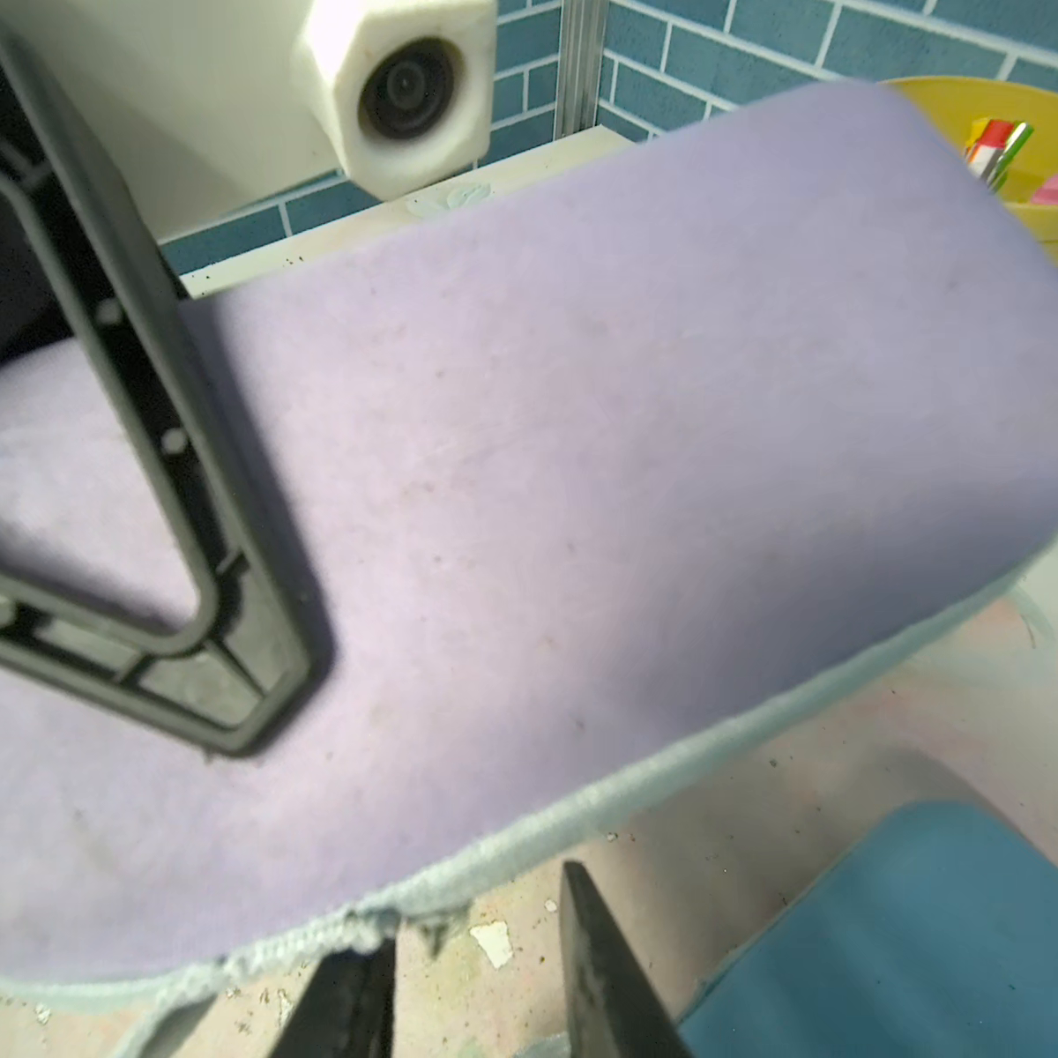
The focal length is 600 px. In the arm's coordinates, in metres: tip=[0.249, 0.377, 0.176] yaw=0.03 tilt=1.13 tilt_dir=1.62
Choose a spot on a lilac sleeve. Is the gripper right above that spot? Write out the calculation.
Lilac sleeve: at (612, 504)
Going straight down, the gripper lands at: (463, 887)
Offset right in the image ~ 0.021 m
Offset up in the image ~ 0.034 m
Image right, in the arm's axes = (cos(yaw), sin(yaw)) = (cos(0.03), sin(0.03)) = (1.000, 0.030)
Image up, in the arm's axes = (-sin(yaw), cos(yaw)) = (-0.030, 1.000)
Move = offset right * image right + offset up * image up = 0.021 * (1.000, 0.030) + 0.034 * (-0.030, 1.000) = (0.020, 0.035) m
Target = tip + move = (0.249, 0.377) + (0.020, 0.035) = (0.269, 0.412) m
Distance to move = sqrt(0.020**2 + 0.035**2) = 0.040 m
Lined up (within 0.02 m)? 0.040 >= 0.02, so no
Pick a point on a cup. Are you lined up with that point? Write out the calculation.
Cup: at (1053, 174)
Going straight down, the gripper lands at: (463, 887)
Offset right in the image ~ 0.264 m
Offset up in the image ~ 0.274 m
Image right, in the arm's axes = (cos(yaw), sin(yaw)) = (cos(0.03), sin(0.03)) = (1.000, 0.030)
Image up, in the arm's axes = (-sin(yaw), cos(yaw)) = (-0.030, 1.000)
Move = offset right * image right + offset up * image up = 0.264 * (1.000, 0.030) + 0.274 * (-0.030, 1.000) = (0.256, 0.282) m
Target = tip + move = (0.249, 0.377) + (0.256, 0.282) = (0.505, 0.659) m
Distance to move = sqrt(0.256**2 + 0.282**2) = 0.381 m
Lined up (within 0.02 m)? 0.381 >= 0.02, so no
